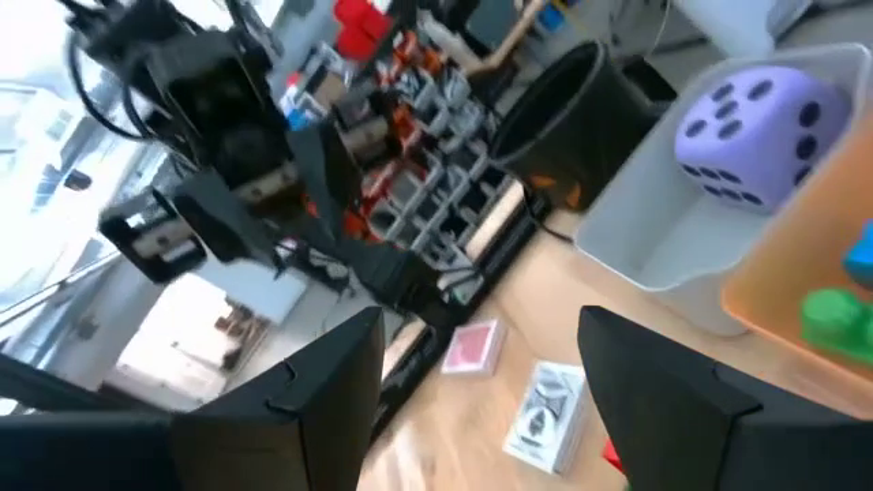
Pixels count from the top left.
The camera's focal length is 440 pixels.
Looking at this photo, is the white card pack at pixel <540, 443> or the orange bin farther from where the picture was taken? white card pack
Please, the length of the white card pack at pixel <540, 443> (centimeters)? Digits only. 8.9
